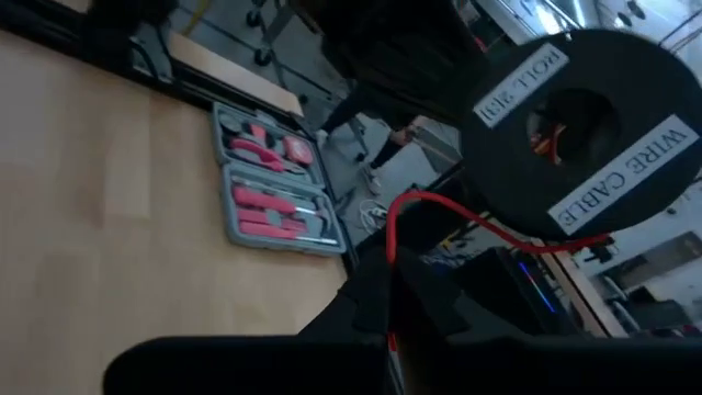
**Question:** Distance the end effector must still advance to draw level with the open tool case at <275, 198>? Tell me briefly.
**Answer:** The open tool case at <275, 198> is 40.8 cm ahead.

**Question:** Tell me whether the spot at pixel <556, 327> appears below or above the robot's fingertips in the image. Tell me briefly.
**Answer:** The spot at pixel <556, 327> appears below the robot's fingertips in the image.

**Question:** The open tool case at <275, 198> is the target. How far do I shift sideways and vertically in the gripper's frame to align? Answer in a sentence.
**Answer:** It's 12.9 cm left and 13.1 cm down in the gripper's frame.

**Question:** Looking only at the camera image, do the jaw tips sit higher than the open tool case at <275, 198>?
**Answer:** No.

